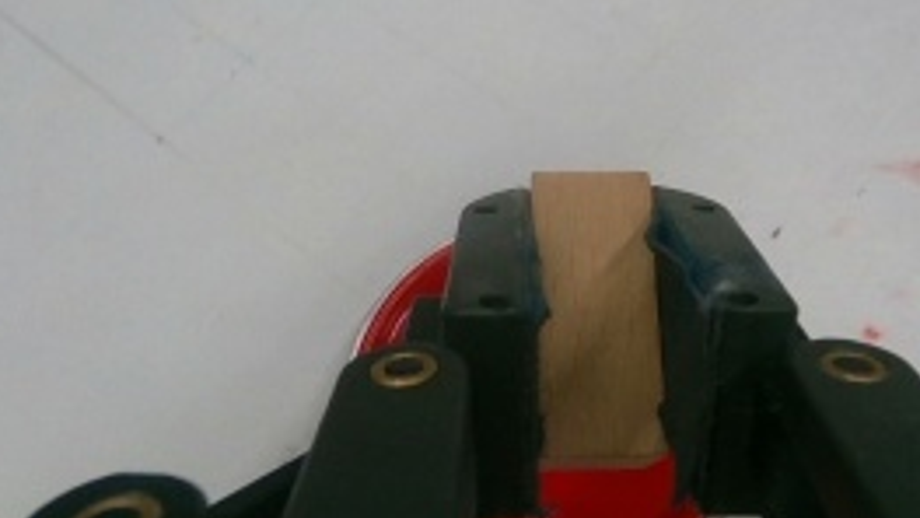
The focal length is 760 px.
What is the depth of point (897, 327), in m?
0.163
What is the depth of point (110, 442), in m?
0.159
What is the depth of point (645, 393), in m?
0.101
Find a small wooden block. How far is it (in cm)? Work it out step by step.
Location: (592, 208)
Edges: (589, 174), (605, 464)
Apparent size = √((605 - 589)² + (464 - 174)²) = 290 px
Physical size ≈ 4.0 cm
Distance from the camera = focal length · physical size / apparent size = 760 · 4.0 / 290 = 10.5 cm
